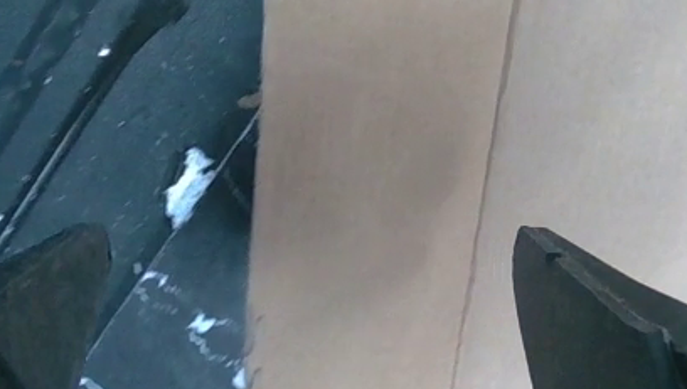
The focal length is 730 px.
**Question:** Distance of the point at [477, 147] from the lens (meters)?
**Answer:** 0.188 m or so.

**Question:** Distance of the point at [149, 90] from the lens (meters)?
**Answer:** 0.186 m or so.

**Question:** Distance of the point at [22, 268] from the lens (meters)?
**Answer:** 0.117 m or so.

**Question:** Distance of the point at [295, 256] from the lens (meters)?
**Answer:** 0.193 m or so.

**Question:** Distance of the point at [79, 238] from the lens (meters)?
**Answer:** 0.134 m or so.

